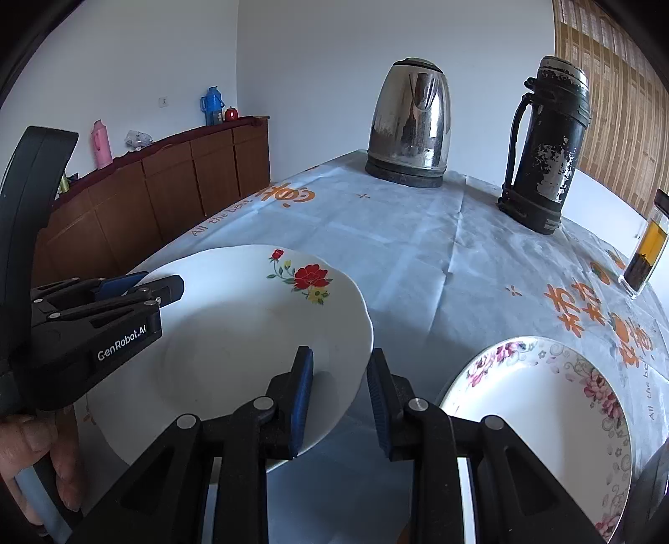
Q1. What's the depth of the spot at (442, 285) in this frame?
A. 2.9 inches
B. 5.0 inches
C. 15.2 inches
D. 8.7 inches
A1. D.

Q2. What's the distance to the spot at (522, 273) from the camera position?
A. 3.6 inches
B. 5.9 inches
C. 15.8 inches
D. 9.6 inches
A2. D.

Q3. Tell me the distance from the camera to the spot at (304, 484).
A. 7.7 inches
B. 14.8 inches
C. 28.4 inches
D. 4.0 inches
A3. D.

